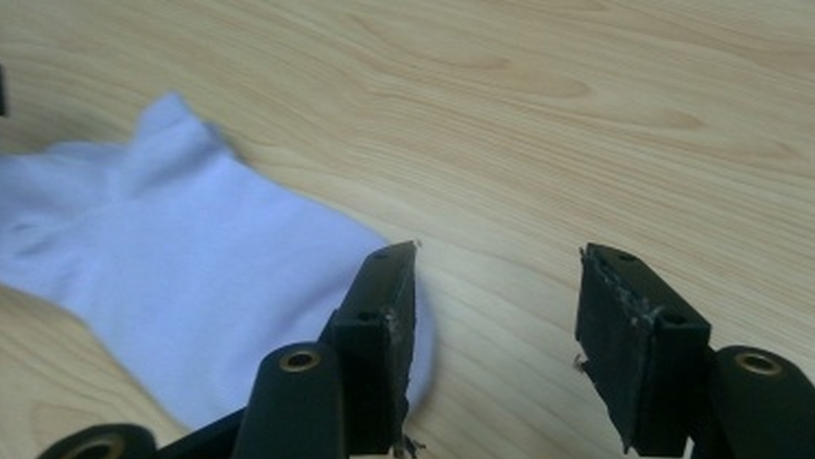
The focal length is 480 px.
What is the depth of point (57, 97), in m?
0.248
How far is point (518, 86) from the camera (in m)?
0.219
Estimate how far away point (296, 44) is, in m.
0.253
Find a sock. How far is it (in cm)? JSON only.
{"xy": [199, 263], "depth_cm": 17.8}
